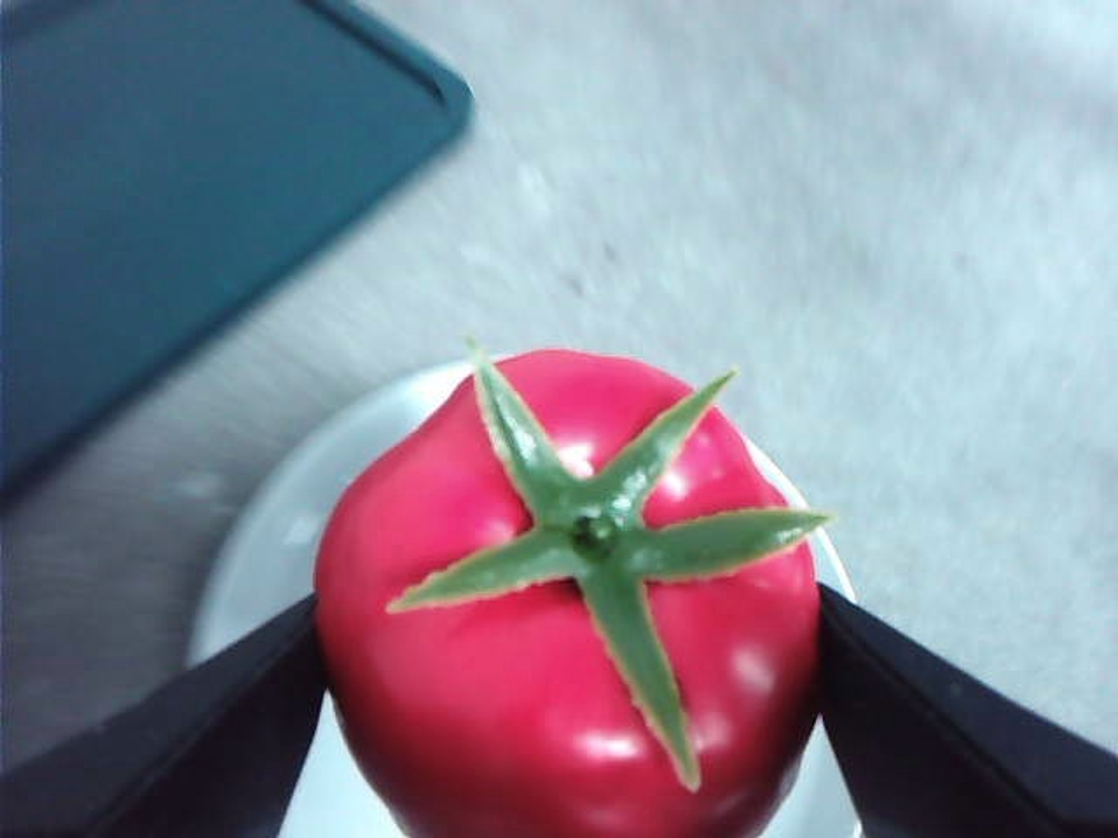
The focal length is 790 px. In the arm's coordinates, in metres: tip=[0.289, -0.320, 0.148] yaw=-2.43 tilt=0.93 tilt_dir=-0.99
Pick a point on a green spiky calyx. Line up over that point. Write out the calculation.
Green spiky calyx: pixel (603, 524)
Spot straight below the gripper: (578, 610)
Error right in the image ≈ 0.001 m
Error up in the image ≈ 0.007 m
Image right, in the arm's axes = (cos(yaw), sin(yaw)) = (cos(-2.43), sin(-2.43)) = (-0.757, -0.653)
Image up, in the arm's axes = (-sin(yaw), cos(yaw)) = (0.653, -0.757)
Move = error right * image right + error up * image up = 0.001 * (-0.757, -0.653) + 0.007 * (0.653, -0.757) = (0.004, -0.006) m
Goal = tip + move = (0.289, -0.320) + (0.004, -0.006) = (0.293, -0.326) m
Distance to move = sqrt(0.004^2 + (-0.006)^2) = 0.007 m
Already lined up (within 0.02 m)? 0.007 < 0.02, so yes
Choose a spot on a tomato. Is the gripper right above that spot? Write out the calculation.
Tomato: pixel (568, 646)
Spot straight below the gripper: (578, 610)
Error right in the image ≈ -0.004 m
Error up in the image ≈ -0.010 m
Image right, in the arm's axes = (cos(yaw), sin(yaw)) = (cos(-2.43), sin(-2.43)) = (-0.757, -0.653)
Image up, in the arm's axes = (-sin(yaw), cos(yaw)) = (0.653, -0.757)
Move = error right * image right + error up * image up = -0.004 * (-0.757, -0.653) + (-0.010) * (0.653, -0.757) = (-0.004, 0.010) m
Goal = tip + move = (0.289, -0.320) + (-0.004, 0.010) = (0.285, -0.310) m
Distance to move = sqrt((-0.004)^2 + 0.010^2) = 0.011 m
Lined up (within 0.02 m)? 0.011 < 0.02, so yes
